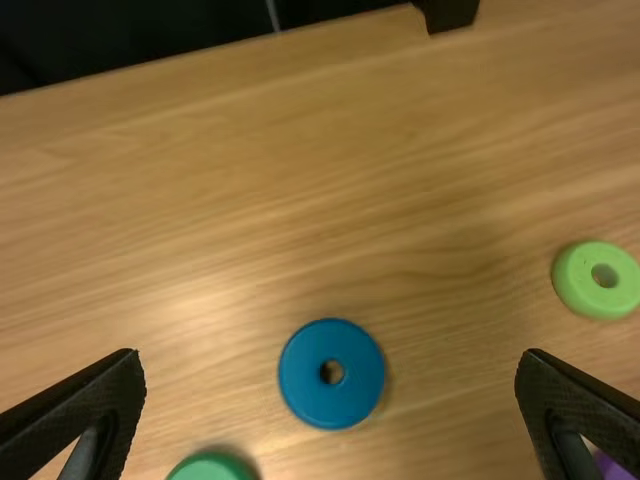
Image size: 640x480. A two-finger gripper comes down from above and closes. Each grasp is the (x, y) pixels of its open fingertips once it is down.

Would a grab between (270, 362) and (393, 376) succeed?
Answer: Yes

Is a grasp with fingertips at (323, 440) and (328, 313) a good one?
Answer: Yes

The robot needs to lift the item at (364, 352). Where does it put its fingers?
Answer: [[270, 409], [389, 338]]

